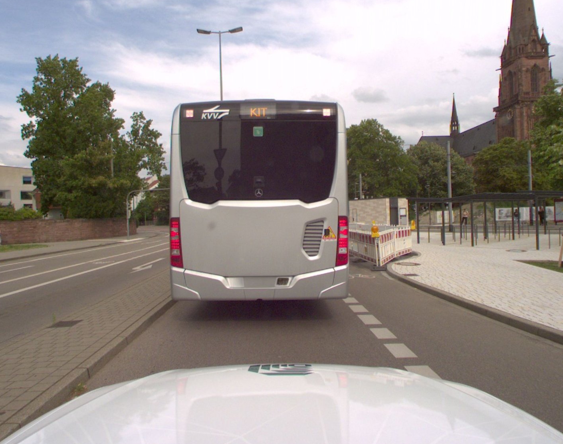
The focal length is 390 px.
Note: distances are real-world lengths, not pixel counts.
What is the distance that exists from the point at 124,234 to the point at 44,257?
28.1 meters

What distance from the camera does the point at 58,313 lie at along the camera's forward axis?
6.62 metres

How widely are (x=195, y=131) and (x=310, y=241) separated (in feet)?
7.17

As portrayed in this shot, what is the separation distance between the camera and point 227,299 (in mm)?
5190

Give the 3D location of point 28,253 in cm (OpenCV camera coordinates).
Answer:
(-1577, 195, 2386)

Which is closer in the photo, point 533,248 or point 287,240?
point 287,240

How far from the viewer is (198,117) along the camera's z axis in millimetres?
5253

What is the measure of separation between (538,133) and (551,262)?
50774mm

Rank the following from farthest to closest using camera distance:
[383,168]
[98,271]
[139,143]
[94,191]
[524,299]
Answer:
[383,168] → [139,143] → [94,191] → [98,271] → [524,299]

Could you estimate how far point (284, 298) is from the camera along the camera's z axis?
521 cm

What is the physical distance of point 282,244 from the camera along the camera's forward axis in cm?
554

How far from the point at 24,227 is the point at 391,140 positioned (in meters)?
63.2

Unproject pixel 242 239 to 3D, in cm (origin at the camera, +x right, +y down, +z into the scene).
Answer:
(-54, 23, 529)

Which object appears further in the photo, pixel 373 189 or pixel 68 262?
pixel 373 189

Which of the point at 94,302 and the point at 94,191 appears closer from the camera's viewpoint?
the point at 94,302

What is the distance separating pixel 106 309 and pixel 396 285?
19.4 feet

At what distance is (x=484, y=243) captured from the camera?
20.0 meters

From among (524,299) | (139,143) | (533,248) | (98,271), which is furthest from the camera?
(139,143)

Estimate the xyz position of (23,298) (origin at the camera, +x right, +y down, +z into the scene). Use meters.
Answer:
(-5.70, 1.66, 8.44)

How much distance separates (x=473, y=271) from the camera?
10212 millimetres

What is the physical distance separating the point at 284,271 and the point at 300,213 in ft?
2.81

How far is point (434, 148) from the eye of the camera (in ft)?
256

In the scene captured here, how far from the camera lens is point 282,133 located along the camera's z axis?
526cm
